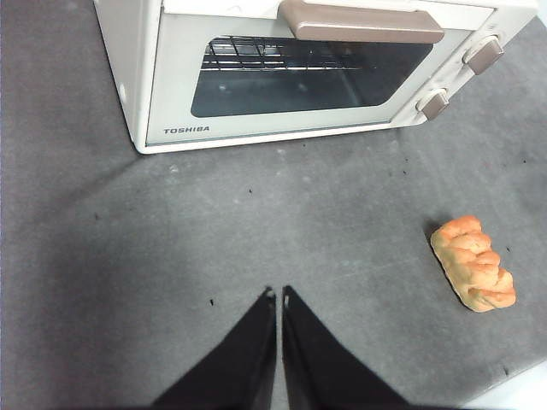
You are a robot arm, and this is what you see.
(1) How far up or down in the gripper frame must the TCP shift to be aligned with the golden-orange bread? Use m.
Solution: 0.147 metres down
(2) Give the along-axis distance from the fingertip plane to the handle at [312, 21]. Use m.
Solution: around 0.150 metres
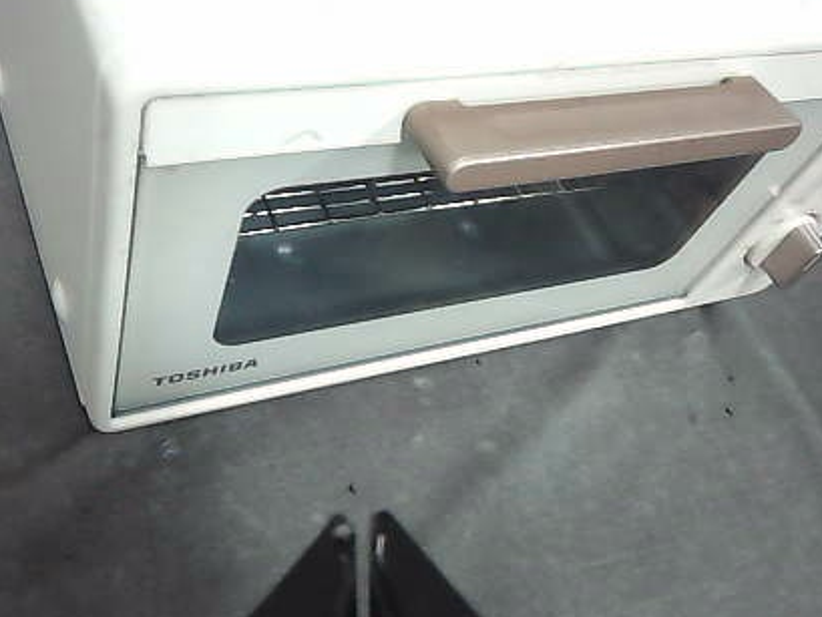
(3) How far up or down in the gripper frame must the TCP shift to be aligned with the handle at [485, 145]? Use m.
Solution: 0.031 metres up
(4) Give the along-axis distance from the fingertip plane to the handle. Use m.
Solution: around 0.131 metres
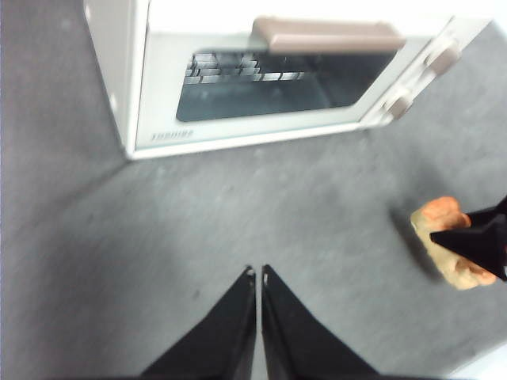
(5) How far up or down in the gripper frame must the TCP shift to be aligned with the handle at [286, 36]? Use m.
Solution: 0.084 metres up
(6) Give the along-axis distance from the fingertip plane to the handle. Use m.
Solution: around 0.152 metres
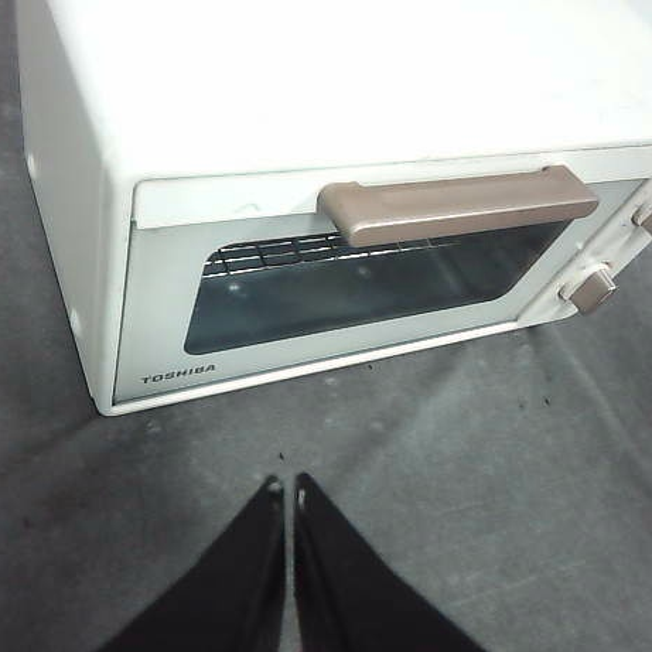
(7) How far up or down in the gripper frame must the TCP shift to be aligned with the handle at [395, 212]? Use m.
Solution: 0.031 metres up
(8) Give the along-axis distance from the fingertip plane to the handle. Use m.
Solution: around 0.135 metres
